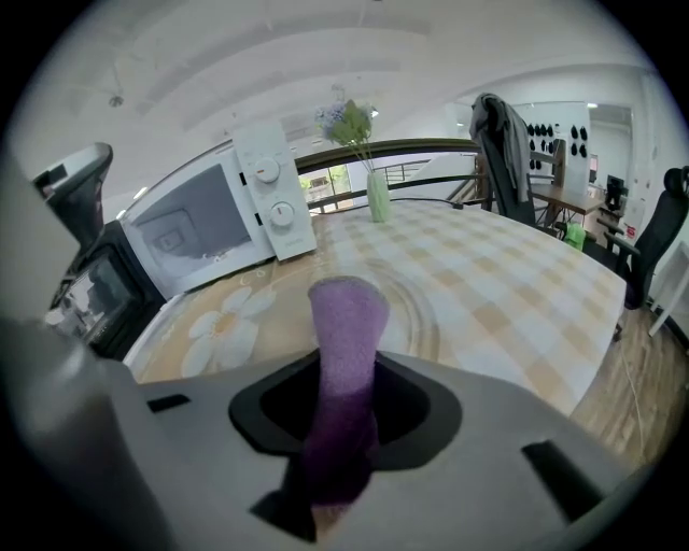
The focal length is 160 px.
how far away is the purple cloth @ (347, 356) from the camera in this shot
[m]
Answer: roughly 0.086 m
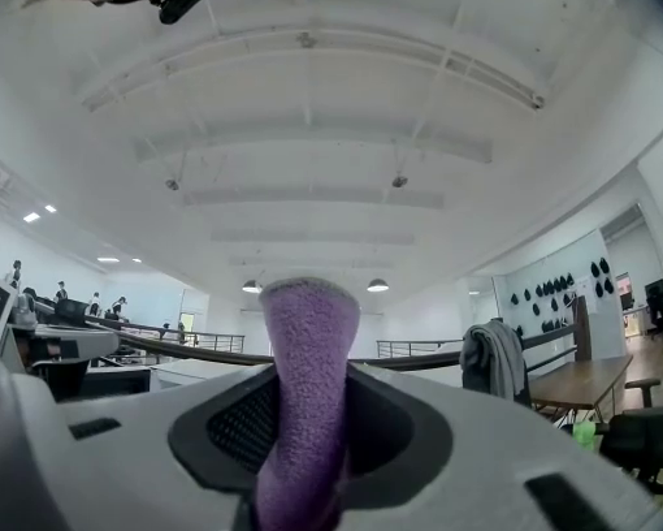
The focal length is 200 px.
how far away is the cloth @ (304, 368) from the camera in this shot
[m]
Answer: roughly 0.083 m
